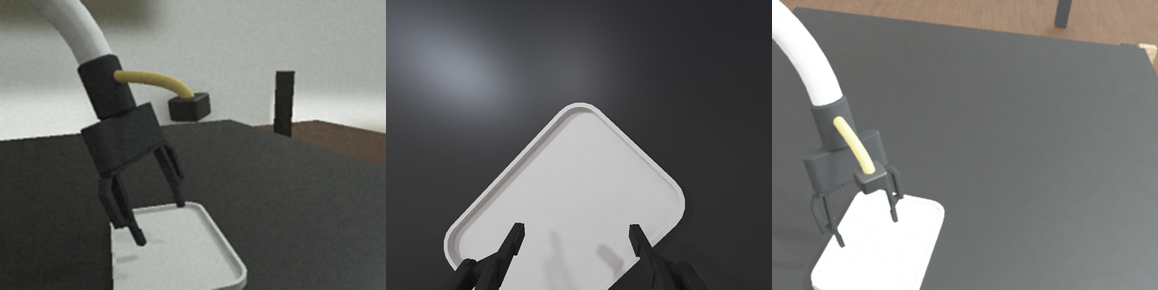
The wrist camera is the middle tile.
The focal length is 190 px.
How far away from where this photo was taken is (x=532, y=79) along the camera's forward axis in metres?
0.219

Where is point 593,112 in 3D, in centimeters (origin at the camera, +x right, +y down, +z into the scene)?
(1.6, -3.5, 20.2)

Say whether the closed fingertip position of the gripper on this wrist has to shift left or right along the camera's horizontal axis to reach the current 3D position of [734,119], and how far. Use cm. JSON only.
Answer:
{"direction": "right", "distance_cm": 15.8}

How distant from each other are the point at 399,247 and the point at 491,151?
0.173m

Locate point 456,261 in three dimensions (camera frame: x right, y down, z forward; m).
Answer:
(-0.141, 0.134, 0.213)

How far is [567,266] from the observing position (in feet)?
0.658

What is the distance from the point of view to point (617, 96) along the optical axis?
8.04 inches

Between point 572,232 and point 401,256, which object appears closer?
point 572,232

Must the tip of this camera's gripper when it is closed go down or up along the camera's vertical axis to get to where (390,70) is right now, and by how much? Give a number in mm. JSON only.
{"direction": "up", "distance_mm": 166}

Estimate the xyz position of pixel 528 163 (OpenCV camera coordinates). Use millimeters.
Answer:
(-58, 21, 212)

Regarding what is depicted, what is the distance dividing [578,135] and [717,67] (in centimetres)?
16.0

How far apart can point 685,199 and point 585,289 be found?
0.142 m

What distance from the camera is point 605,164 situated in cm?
20.0

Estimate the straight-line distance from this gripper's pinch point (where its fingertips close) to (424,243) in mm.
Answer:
214

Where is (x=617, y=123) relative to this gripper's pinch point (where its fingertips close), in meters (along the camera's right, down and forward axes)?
(0.044, -0.091, 0.055)

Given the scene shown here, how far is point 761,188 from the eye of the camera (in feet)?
0.593

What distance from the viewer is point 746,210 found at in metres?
0.182

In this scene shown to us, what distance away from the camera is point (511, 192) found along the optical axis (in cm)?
21.3

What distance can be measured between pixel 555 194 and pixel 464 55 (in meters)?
0.207

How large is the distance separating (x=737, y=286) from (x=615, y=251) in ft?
0.391

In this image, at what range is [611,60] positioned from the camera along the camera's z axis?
207 mm

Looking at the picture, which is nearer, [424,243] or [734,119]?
[734,119]

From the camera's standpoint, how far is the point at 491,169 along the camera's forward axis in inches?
8.71

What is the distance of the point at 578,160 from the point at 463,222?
156 millimetres
